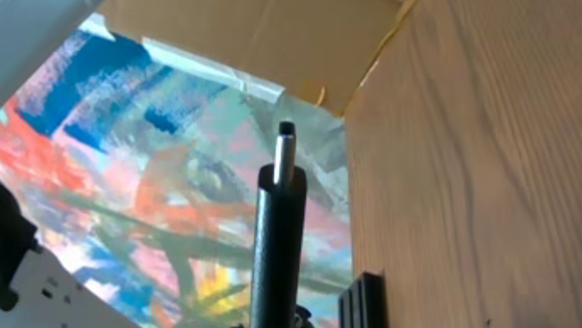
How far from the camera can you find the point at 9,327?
0.302 meters

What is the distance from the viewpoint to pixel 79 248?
1210 mm

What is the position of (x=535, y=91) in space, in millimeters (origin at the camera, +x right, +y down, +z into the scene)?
(196, -58, 452)

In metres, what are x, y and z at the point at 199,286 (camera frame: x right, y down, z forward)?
(-0.217, 0.289, 1.274)

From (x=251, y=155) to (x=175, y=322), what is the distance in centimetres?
63.1

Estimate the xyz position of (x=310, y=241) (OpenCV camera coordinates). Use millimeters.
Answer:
(38, 159, 1131)

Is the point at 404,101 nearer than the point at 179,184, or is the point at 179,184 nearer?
the point at 404,101

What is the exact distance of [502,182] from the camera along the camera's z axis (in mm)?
453

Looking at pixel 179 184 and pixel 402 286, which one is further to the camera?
pixel 179 184

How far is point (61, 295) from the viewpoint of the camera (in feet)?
1.079

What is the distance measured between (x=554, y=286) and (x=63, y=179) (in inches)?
36.67

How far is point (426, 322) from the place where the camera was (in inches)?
19.16

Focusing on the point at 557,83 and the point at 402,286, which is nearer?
the point at 557,83

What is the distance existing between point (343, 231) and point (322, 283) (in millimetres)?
190

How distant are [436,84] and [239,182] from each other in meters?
0.503

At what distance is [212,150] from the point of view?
98.0 cm

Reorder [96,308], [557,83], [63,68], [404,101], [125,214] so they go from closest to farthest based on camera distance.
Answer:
[96,308]
[557,83]
[404,101]
[63,68]
[125,214]

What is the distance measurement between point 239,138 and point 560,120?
2.023 feet

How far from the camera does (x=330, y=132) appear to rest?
0.933 m

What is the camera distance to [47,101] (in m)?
0.927

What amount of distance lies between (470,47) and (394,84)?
164 millimetres

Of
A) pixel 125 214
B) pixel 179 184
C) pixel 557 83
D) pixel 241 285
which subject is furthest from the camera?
pixel 241 285

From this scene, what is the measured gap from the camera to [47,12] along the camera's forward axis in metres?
0.208
